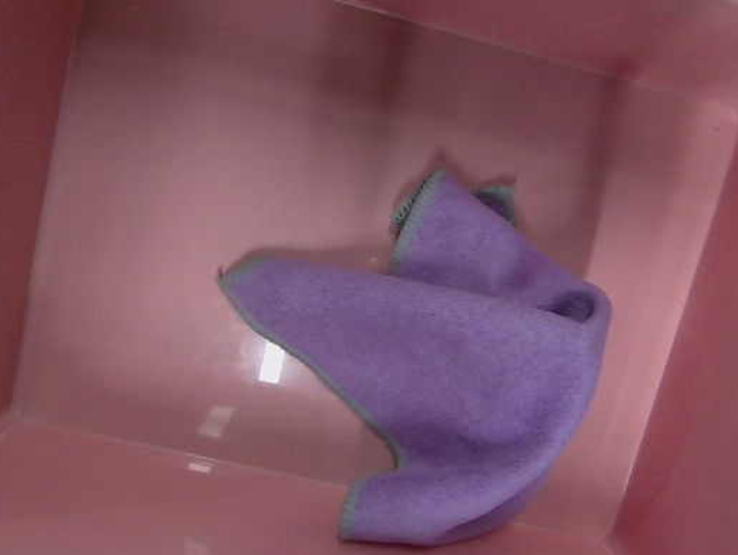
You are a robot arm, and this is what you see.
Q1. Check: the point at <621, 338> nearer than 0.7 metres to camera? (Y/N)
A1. Y

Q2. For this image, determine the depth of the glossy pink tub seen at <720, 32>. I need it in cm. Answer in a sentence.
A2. The glossy pink tub seen at <720, 32> has a depth from the camera of 22.3 centimetres.

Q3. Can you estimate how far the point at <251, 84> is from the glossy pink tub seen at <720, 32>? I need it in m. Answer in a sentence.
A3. As the crow flies, the glossy pink tub seen at <720, 32> to the point at <251, 84> is 0.185 metres.

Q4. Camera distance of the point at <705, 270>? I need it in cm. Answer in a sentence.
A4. The point at <705, 270> sits 30.5 centimetres from the camera.

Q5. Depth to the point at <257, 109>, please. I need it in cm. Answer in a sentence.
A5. The camera is separated from the point at <257, 109> by 29.2 centimetres.

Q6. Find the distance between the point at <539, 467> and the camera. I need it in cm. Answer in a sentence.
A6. The range from the camera to the point at <539, 467> is 26.7 centimetres.

